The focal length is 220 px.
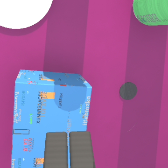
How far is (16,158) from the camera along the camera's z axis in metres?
0.231

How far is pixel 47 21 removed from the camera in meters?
0.273

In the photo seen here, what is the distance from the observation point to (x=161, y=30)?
30.6cm

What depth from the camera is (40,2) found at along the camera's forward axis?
262 millimetres

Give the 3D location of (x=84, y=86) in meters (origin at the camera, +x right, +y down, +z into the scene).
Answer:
(0.001, 0.003, 0.228)

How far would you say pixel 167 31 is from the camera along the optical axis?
30.9cm

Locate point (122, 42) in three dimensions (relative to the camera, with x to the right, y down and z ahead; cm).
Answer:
(5.1, -5.6, 29.9)

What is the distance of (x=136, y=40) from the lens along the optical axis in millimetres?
303

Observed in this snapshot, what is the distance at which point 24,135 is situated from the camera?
227 millimetres

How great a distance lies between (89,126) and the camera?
0.319 metres

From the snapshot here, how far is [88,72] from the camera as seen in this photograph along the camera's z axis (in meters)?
0.300

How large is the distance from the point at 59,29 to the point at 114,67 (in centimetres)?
8.9

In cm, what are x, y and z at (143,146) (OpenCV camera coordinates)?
(9.1, 9.7, 34.6)
